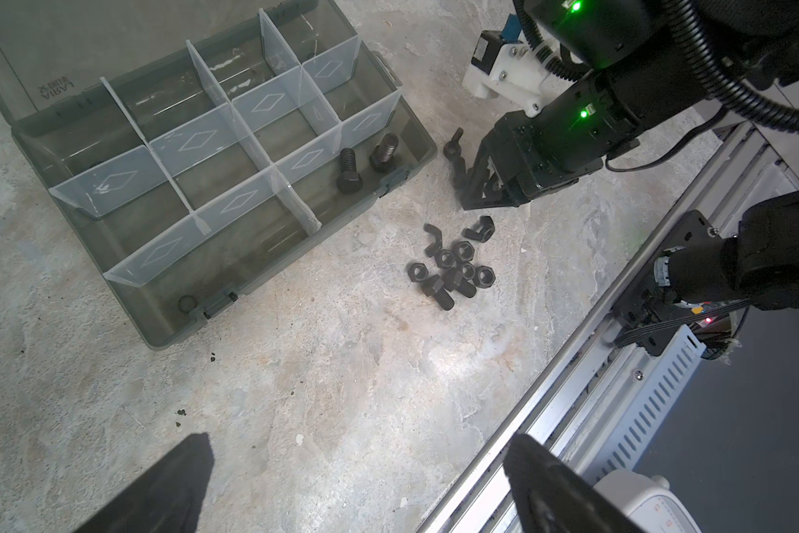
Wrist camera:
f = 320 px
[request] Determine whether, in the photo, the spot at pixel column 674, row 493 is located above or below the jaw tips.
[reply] In the photo, the spot at pixel column 674, row 493 is below the jaw tips.
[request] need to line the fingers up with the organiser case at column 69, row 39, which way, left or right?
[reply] Looks like left.
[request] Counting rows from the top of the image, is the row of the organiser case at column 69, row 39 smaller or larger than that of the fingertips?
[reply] The row number is smaller for the organiser case at column 69, row 39.
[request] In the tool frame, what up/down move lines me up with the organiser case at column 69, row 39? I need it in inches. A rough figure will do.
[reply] It's 5 in up.
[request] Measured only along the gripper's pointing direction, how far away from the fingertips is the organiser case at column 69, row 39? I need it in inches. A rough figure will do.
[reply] Around 12 in to go.
